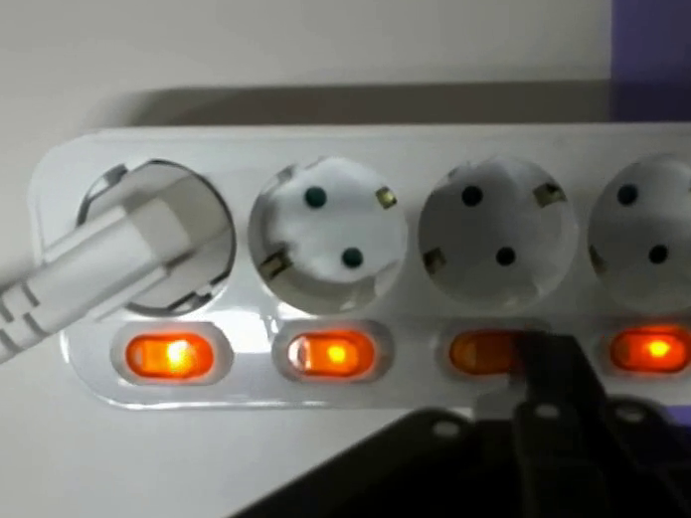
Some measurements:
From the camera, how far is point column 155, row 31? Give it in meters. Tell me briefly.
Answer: The scene depth at point column 155, row 31 is 0.215 m.
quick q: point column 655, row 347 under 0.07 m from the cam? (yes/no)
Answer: No.
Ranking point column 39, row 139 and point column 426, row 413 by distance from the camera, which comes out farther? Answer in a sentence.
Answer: For point column 39, row 139 versus point column 426, row 413, the deeper object is point column 39, row 139.
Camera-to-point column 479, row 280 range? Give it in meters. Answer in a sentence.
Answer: Point column 479, row 280 lies at roughly 0.194 m from the camera.
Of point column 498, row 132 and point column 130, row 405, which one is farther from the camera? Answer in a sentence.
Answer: Measured from the camera, the farther of point column 130, row 405 and point column 498, row 132 is point column 130, row 405.
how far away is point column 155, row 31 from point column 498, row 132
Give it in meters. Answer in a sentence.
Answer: The actual distance between point column 498, row 132 and point column 155, row 31 is close to 0.104 m.
